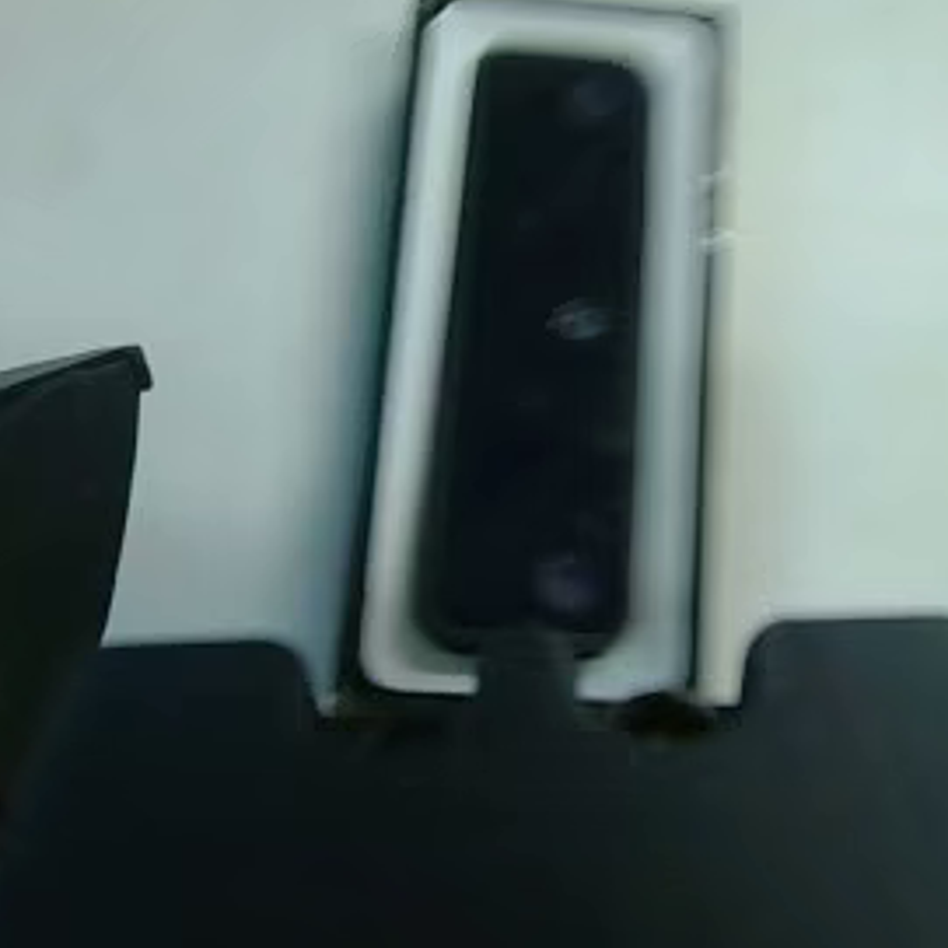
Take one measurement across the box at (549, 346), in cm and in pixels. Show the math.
True size ~ 4.5 cm
Edge pixels: (384, 336), (709, 356)
Size in pixels = sqrt((709 - 384)**2 + (356 - 336)**2) = 326 px
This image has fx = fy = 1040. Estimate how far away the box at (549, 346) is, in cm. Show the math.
Depth = focal length * true size / size in pixels = 1040 * 4.5 / 326 = 14.4 cm
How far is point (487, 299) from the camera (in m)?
0.145
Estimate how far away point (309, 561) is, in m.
0.155
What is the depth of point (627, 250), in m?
0.147
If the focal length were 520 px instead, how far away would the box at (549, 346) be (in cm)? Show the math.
Depth = focal length * true size / size in pixels = 520 * 4.5 / 326 = 7.2 cm
